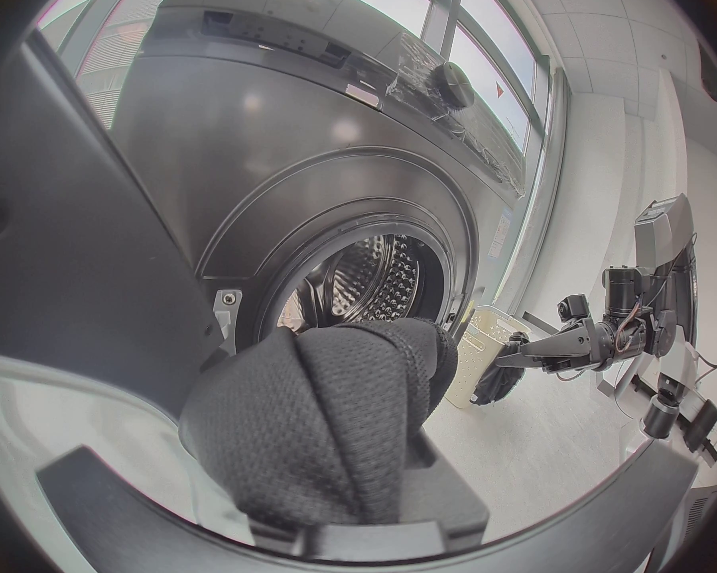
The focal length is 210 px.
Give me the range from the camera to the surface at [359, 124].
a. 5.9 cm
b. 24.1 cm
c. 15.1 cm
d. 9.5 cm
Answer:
c. 15.1 cm
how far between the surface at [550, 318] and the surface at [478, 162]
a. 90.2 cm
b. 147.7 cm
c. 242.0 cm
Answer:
c. 242.0 cm
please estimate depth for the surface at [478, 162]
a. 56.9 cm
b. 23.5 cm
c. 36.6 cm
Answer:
b. 23.5 cm
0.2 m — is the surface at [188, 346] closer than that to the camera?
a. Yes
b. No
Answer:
a. Yes
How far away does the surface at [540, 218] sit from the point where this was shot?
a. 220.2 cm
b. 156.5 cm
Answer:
b. 156.5 cm
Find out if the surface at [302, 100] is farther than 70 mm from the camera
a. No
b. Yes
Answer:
b. Yes
